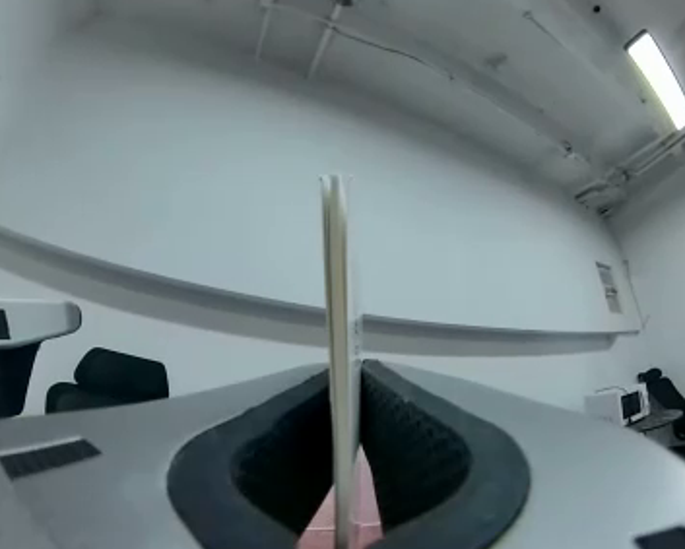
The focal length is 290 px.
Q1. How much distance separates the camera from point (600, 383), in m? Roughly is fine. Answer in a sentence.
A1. Along the camera's viewing axis, point (600, 383) is 2.2 meters out.

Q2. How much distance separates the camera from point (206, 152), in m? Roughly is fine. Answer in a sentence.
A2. Along the camera's viewing axis, point (206, 152) is 1.4 meters out.

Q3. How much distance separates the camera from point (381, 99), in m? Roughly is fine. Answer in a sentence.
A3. Along the camera's viewing axis, point (381, 99) is 2.0 meters out.

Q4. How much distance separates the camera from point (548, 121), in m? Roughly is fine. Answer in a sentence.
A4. Along the camera's viewing axis, point (548, 121) is 2.2 meters out.

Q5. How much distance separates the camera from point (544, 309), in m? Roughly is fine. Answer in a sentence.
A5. Along the camera's viewing axis, point (544, 309) is 1.9 meters out.

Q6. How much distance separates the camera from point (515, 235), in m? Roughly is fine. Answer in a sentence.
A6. Along the camera's viewing axis, point (515, 235) is 2.1 meters out.

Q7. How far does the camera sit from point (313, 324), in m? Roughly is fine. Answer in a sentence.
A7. The camera is separated from point (313, 324) by 1.5 meters.

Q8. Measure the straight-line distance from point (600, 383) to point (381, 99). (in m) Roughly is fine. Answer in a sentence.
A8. As the crow flies, point (600, 383) to point (381, 99) is 3.2 meters.

